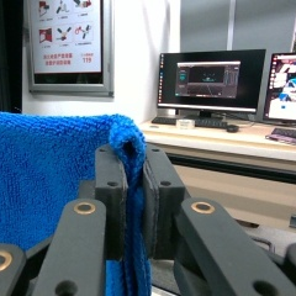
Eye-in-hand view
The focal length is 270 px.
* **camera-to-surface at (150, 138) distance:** 1.5 m
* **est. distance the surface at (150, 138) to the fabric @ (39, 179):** 1.3 m
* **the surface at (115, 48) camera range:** 1.3 m
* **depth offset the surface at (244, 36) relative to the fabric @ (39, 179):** 1.6 m
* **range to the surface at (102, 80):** 1.5 m
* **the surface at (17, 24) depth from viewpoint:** 1.4 m
